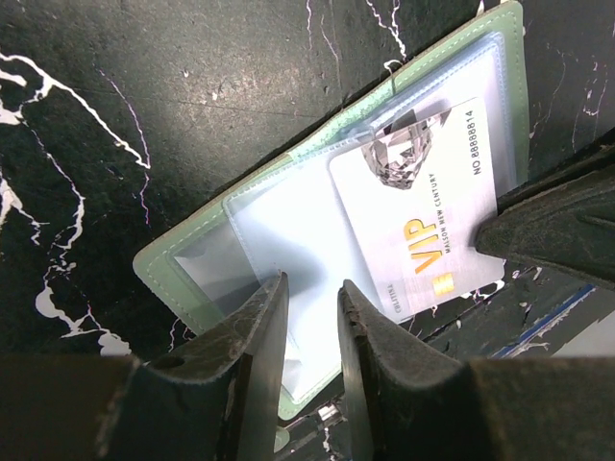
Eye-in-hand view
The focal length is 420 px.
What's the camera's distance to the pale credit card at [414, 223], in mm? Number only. 155
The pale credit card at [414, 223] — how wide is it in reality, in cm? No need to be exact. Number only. 6
